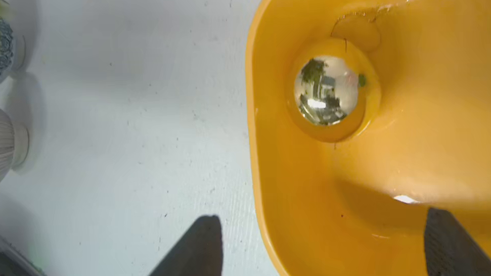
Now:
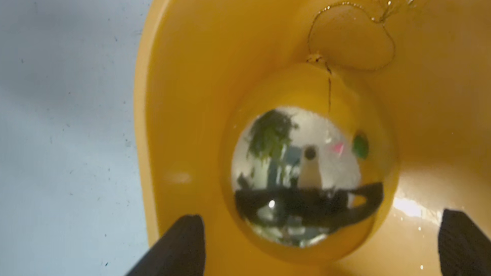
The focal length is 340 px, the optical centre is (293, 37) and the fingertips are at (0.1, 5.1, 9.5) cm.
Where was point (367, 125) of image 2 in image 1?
[366, 70]
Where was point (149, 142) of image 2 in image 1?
[253, 79]
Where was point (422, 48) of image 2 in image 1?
[393, 38]
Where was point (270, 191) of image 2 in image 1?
[314, 98]
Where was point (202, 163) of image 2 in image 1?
[269, 99]
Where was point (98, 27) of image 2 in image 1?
[181, 36]
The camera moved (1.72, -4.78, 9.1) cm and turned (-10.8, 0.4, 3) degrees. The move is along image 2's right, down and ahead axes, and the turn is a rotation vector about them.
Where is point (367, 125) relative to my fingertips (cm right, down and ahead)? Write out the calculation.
Match in image 1: (366, 70)
Lens distortion: small
Without the rotation = (366, 70) rotated by (10.8, -0.4, -3) degrees = (363, 2)
Parallax in y = 2 - 125 = -123 px
Pixels from centre = 2 - 37 = -35 px
Depth = (focal length * move down - pixels from centre * move ahead) / parallax = (340 * (-4.78) - (-35) * 9.1) / (-123) = (-1625.2 - (-318.5)) / (-123) = -1306.7 / (-123) = 10.6 cm
Right of the camera ~ 2.3 cm
Down from the camera ~ 2.6 cm
From the fingertips = (right, down, depth) - fingertips = (2.3, 2.6, 10.6) - (0.1, 5.1, 9.5) = (2.2, -2.5, 1.1) cm
If I closed now, would that point be between the fingertips? no
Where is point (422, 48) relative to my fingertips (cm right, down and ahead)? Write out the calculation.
Match in image 1: (393, 38)
Lens distortion: small
Without the rotation = (393, 38) rotated by (10.8, -0.4, -3) degrees = (390, -32)
Parallax in y = -32 - 48 = -80 px
Pixels from centre = -32 - 37 = -69 px
Depth = (focal length * move down - pixels from centre * move ahead) / parallax = (340 * (-4.78) - (-69) * 9.1) / (-80) = (-1625.2 - (-627.9)) / (-80) = -997.3 / (-80) = 12.5 cm
Right of the camera = (x - centre x) * depth / focal length = (422 - 293) * 12.5 / 340 = 4.7 cm
Down from the camera = (y - centre y) * depth / focal length = (48 - 37) * 12.5 / 340 = 0.4 cm
From the fingertips = (right, down, depth) - fingertips = (4.7, 0.4, 12.5) - (0.1, 5.1, 9.5) = (4.6, -4.7, 3.0) cm
If I closed now, would that point be between the fingertips? no
